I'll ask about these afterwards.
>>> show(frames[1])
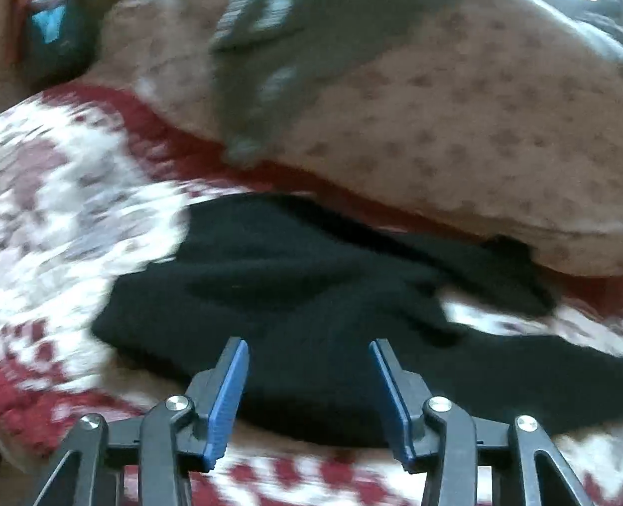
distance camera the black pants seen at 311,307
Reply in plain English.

The distance between the lens and the black pants seen at 311,307 is 23.4 cm.

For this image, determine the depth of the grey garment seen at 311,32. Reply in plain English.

Relative to the camera, the grey garment seen at 311,32 sits at a depth of 41.5 cm.

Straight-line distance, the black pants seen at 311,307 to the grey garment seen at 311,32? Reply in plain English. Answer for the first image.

Between the black pants seen at 311,307 and the grey garment seen at 311,32, the distance is 44.8 cm.

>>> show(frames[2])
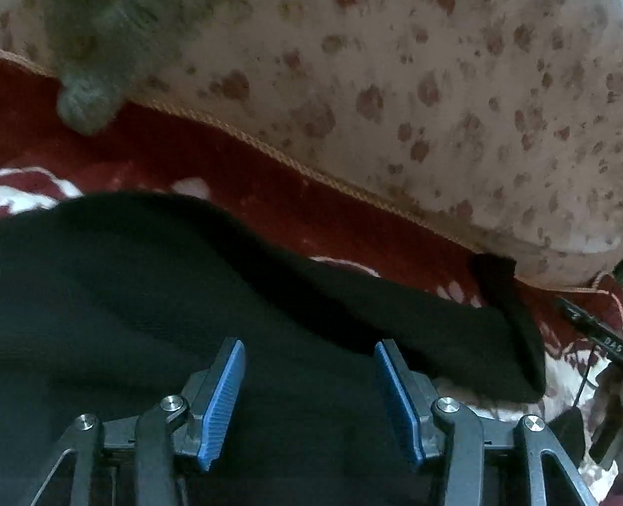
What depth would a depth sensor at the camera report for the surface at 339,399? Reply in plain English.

The camera sees the surface at 339,399 at a depth of 16.0 cm.

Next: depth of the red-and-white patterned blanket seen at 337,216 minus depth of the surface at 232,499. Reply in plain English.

Compared with the surface at 232,499, the red-and-white patterned blanket seen at 337,216 is farther from the lens by 16.3 cm.

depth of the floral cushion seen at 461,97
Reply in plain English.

The floral cushion seen at 461,97 is at a depth of 24.9 cm.

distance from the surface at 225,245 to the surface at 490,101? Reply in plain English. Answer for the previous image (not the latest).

As the crow flies, the surface at 225,245 to the surface at 490,101 is 50.5 cm.

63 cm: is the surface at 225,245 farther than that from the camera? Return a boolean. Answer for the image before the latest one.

false

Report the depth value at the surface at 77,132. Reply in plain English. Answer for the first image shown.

The surface at 77,132 is at a depth of 33.2 cm.

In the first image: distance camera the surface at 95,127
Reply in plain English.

The camera is separated from the surface at 95,127 by 35.7 cm.

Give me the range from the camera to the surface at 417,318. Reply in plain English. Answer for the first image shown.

The distance between the lens and the surface at 417,318 is 24.4 cm.

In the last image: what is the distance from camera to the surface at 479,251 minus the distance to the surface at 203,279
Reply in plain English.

From the camera, the surface at 479,251 is more distant than the surface at 203,279 by 18.6 cm.

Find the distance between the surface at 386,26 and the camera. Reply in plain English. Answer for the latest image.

The surface at 386,26 has a depth from the camera of 20.8 cm.

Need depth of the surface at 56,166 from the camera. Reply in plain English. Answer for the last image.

The surface at 56,166 lies at roughly 16.4 cm from the camera.

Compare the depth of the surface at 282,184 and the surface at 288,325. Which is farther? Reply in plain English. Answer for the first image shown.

Of the surface at 282,184 and the surface at 288,325, the one farther from the camera is the surface at 282,184.

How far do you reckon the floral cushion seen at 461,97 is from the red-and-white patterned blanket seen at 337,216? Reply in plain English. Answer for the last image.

A string stretched from the floral cushion seen at 461,97 to the red-and-white patterned blanket seen at 337,216 would measure 17.7 cm.

